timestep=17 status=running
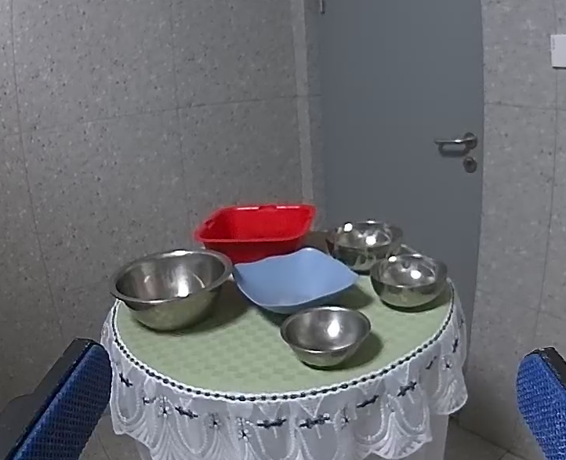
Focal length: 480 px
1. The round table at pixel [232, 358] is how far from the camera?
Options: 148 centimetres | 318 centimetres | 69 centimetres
69 centimetres
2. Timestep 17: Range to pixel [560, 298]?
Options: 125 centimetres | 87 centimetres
125 centimetres
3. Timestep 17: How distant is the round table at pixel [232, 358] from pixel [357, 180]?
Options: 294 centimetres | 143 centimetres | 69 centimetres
143 centimetres
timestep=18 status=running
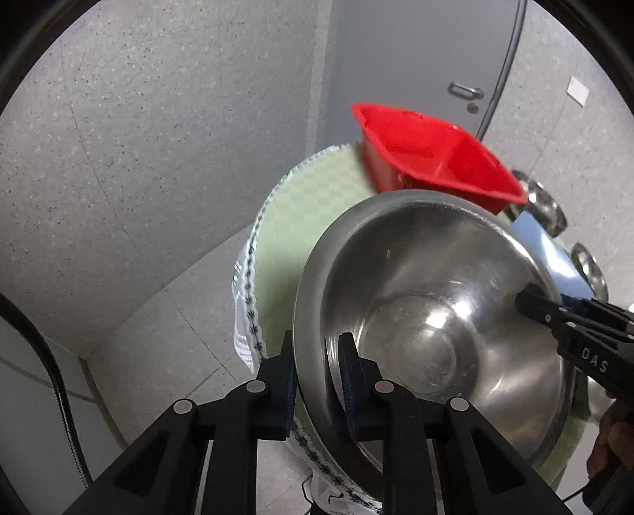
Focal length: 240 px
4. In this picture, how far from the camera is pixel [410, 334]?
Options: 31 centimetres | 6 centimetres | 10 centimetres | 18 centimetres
18 centimetres
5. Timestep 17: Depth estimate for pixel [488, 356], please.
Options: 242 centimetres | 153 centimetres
153 centimetres
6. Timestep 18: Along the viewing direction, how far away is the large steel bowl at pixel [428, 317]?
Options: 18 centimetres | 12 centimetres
18 centimetres
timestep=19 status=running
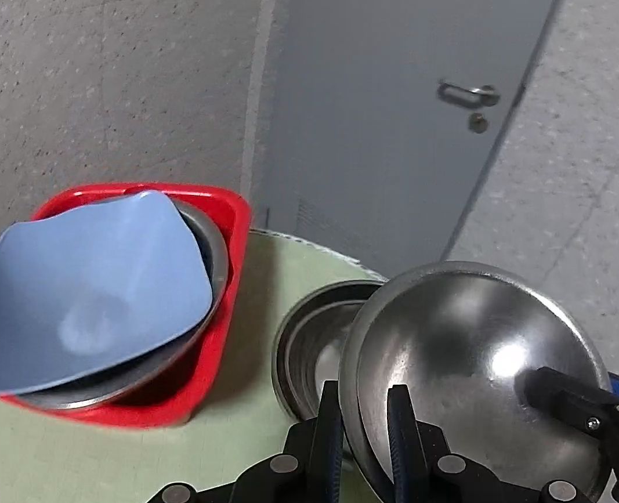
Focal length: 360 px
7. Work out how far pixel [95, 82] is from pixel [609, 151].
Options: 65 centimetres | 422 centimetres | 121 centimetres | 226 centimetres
121 centimetres
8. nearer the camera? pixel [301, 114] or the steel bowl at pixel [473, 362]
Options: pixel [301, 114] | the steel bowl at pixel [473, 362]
the steel bowl at pixel [473, 362]
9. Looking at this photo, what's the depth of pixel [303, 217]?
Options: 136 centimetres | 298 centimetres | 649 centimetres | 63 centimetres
136 centimetres
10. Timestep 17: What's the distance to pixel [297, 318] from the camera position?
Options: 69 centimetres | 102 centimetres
69 centimetres
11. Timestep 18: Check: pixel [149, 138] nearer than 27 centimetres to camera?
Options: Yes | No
No
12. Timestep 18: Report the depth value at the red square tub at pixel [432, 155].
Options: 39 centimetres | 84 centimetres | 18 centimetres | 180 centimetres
39 centimetres
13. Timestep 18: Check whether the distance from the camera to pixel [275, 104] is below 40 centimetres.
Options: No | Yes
No
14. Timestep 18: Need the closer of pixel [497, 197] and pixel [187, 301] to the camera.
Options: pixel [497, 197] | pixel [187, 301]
pixel [497, 197]
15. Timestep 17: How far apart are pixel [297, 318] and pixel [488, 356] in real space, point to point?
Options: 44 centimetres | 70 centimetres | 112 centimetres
112 centimetres
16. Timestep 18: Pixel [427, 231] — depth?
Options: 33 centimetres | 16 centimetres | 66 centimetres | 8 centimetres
16 centimetres
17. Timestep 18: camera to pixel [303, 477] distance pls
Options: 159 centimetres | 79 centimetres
79 centimetres
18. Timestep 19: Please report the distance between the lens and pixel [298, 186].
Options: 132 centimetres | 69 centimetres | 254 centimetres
132 centimetres
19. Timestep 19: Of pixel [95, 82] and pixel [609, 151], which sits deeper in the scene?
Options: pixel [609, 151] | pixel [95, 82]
pixel [95, 82]
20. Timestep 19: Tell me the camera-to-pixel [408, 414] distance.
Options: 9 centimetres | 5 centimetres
9 centimetres
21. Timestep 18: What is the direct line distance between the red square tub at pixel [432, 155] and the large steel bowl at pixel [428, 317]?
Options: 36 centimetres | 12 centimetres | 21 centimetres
36 centimetres
